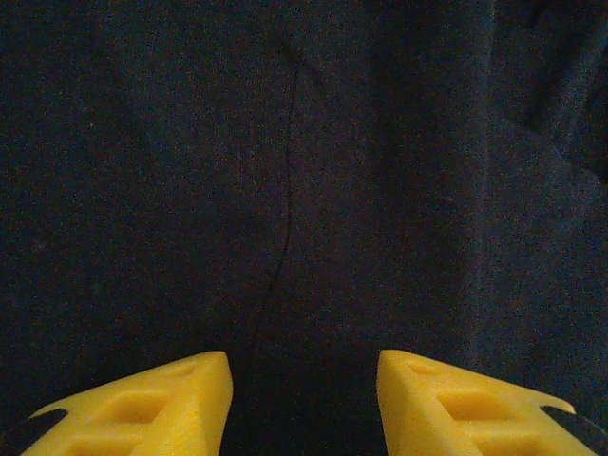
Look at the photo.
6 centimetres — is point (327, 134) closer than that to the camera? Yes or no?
No

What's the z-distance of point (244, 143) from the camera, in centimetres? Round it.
10 centimetres

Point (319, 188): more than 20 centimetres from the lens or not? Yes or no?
No

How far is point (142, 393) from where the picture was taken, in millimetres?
70 millimetres

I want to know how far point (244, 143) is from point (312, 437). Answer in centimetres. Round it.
8 centimetres

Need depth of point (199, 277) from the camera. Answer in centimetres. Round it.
10 centimetres

